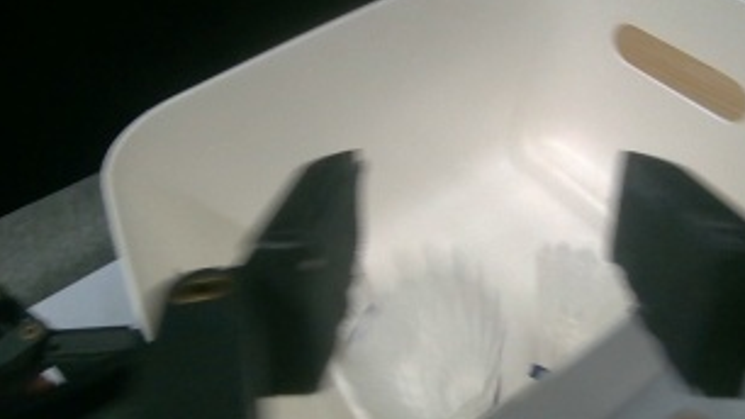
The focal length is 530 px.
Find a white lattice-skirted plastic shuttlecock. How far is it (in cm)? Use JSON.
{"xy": [422, 344], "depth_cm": 29.4}
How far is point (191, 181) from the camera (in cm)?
24.9
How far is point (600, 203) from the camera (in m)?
0.338
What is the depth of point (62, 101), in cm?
104.4
